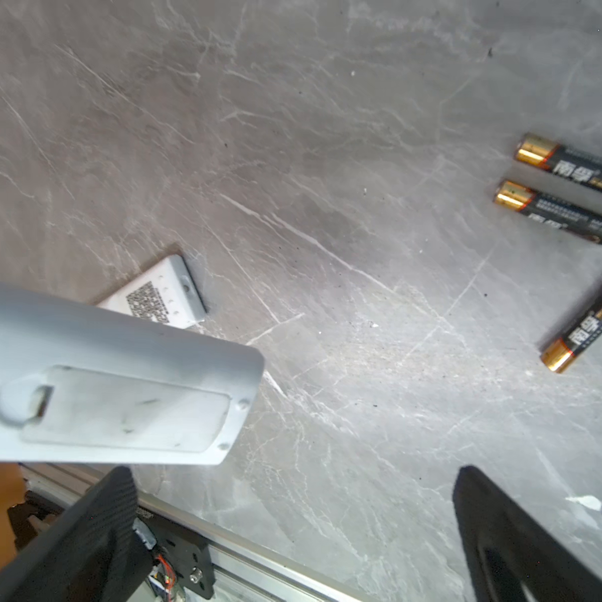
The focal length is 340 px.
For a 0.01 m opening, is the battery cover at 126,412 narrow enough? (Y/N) N
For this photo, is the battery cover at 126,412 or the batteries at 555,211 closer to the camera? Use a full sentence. The nearer to the camera, of the battery cover at 126,412 and the batteries at 555,211, is the battery cover.
